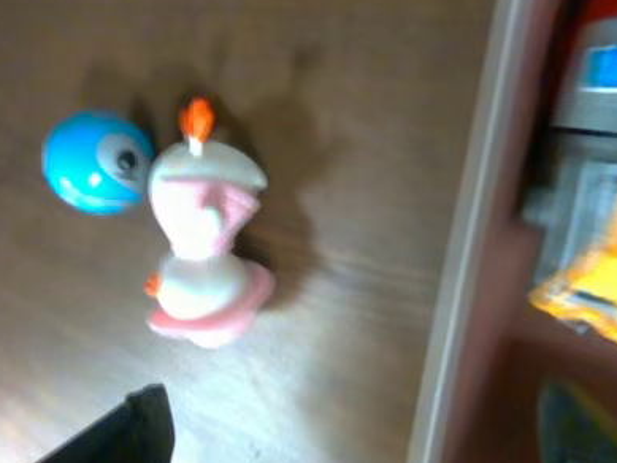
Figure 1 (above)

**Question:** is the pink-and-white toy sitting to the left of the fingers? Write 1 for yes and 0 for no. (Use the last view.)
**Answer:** 1

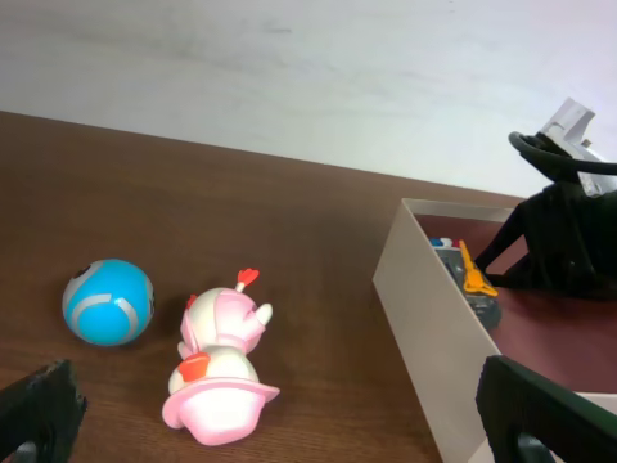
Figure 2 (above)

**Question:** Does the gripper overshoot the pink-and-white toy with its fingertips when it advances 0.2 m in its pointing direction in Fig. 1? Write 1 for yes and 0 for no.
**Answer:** 1

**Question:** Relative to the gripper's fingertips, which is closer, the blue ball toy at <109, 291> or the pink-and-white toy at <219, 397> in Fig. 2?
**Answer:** the pink-and-white toy

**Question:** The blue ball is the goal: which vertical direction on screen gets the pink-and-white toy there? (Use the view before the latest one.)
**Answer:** up

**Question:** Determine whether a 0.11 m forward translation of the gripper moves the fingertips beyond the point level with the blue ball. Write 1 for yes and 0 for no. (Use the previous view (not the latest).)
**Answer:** 0

